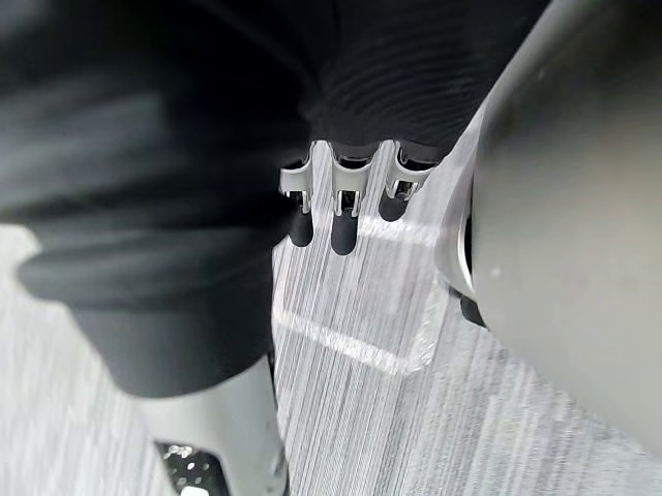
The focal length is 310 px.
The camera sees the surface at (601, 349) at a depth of 12cm.
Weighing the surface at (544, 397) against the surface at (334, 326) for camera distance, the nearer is the surface at (544, 397).
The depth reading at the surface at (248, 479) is 7cm.
